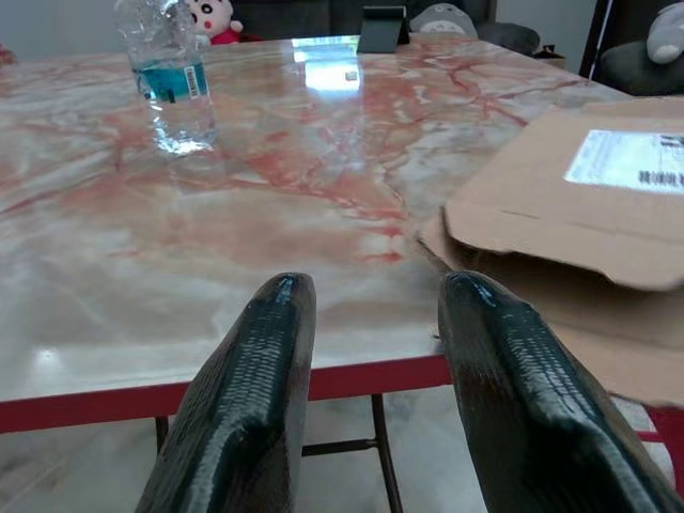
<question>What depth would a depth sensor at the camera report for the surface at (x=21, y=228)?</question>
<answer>About 26.3 cm.</answer>
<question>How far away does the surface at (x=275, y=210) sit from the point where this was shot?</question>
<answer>26.8 cm, roughly.</answer>
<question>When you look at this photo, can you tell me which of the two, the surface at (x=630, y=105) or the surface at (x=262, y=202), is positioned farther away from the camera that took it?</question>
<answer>Farther: the surface at (x=630, y=105)</answer>
